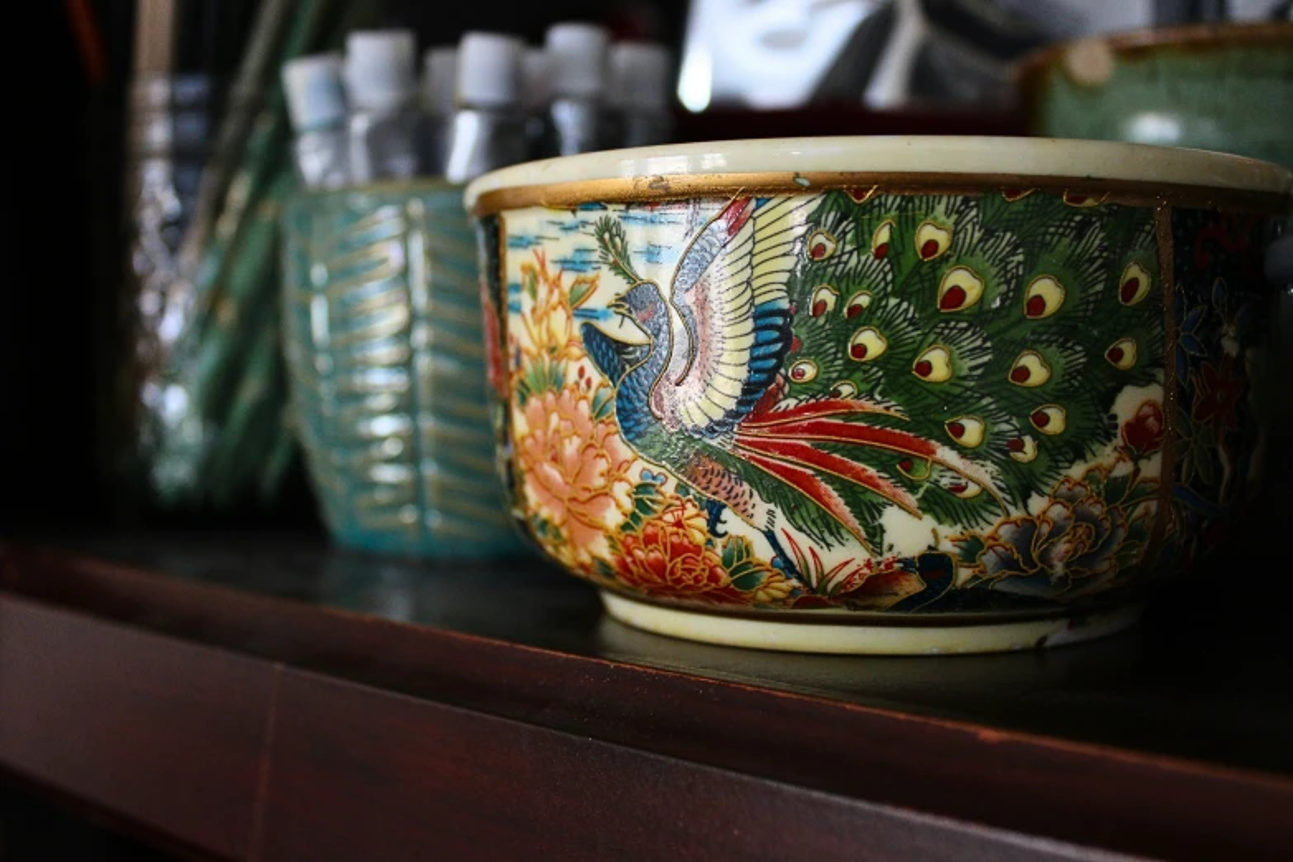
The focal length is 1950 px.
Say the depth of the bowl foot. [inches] about 13.7 in
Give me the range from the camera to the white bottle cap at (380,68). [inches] about 17.4 in
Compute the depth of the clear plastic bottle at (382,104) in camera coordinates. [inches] about 17.5 in
